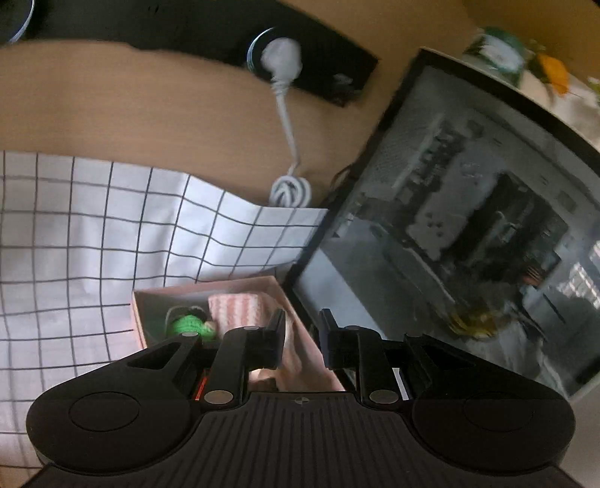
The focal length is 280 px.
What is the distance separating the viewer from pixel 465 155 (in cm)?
23.0

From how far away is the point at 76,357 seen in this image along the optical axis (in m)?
0.223

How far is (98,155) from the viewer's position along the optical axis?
9.25 inches

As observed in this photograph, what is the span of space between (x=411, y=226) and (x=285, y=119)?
17.0 centimetres

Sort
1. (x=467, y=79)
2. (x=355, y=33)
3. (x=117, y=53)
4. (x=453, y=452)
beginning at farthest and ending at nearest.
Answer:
(x=355, y=33) → (x=467, y=79) → (x=117, y=53) → (x=453, y=452)

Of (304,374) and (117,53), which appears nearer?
(117,53)

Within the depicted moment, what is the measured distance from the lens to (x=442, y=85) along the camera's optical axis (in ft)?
0.774

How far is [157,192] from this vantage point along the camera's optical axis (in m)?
0.297

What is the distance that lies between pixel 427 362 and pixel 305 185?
314 mm

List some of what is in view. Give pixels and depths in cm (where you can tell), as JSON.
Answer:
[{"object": "glass-sided computer case", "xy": [468, 233]}, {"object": "white cable", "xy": [291, 191]}, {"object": "wooden desk", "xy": [149, 112], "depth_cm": 24.0}, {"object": "box", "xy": [210, 293]}, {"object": "towel", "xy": [240, 311], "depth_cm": 29.1}]

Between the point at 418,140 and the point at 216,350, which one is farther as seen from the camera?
the point at 418,140

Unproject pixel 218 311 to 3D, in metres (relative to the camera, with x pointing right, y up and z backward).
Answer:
(-0.090, -0.072, -0.291)

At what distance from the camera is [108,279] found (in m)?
0.295

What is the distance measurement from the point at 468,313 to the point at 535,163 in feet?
0.510

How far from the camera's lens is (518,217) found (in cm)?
19.2

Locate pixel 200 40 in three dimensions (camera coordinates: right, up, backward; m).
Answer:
(-0.097, 0.197, -0.204)

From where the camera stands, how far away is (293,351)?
0.316 m

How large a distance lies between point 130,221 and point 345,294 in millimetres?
287
